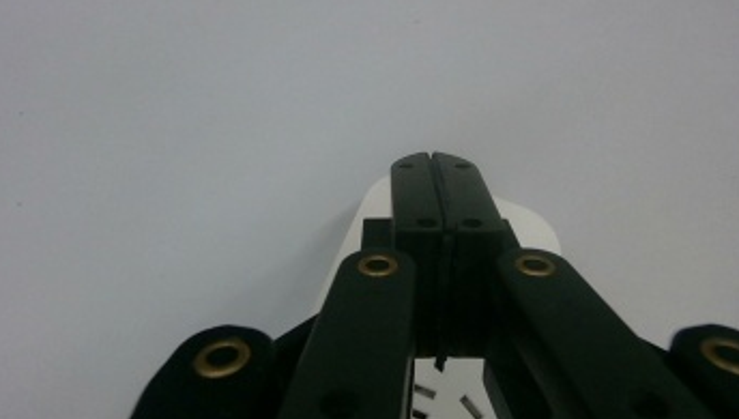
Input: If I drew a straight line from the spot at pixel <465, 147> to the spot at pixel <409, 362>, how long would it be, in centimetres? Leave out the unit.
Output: 15.6
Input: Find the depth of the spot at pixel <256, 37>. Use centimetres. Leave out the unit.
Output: 24.2
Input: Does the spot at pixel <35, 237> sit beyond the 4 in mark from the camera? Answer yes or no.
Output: yes
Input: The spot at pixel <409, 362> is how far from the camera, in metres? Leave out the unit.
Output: 0.060
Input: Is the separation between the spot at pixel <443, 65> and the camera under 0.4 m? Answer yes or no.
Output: yes
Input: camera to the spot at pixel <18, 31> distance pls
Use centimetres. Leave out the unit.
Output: 25.5
